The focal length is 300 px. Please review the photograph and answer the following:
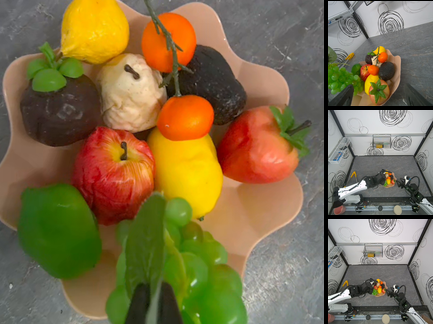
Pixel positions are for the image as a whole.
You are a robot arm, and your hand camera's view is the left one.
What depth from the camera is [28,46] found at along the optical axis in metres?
0.307

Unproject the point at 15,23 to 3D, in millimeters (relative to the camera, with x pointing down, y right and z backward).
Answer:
(-142, -161, -308)

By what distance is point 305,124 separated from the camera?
237 millimetres

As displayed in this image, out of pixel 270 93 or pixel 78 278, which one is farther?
pixel 270 93

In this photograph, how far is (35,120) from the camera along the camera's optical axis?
212mm

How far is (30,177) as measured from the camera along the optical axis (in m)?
0.242

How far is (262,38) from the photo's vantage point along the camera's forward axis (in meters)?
0.348

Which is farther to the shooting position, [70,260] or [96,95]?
[96,95]

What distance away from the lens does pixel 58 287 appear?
277mm

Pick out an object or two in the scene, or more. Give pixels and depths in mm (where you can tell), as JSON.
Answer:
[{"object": "grapes", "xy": [215, 298]}, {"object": "lime", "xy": [59, 228], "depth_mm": 196}, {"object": "apple", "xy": [114, 173], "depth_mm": 217}]

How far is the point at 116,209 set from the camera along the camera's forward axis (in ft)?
0.764

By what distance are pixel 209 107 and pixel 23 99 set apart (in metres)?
0.138

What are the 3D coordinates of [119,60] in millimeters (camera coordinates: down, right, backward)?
(-73, -34, -223)

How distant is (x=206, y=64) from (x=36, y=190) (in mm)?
158

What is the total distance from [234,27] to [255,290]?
0.266 meters

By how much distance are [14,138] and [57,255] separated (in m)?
0.100

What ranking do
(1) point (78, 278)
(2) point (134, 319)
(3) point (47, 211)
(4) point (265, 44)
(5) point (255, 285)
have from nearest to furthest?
(2) point (134, 319), (3) point (47, 211), (1) point (78, 278), (5) point (255, 285), (4) point (265, 44)

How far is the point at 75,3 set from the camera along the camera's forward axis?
0.216 meters
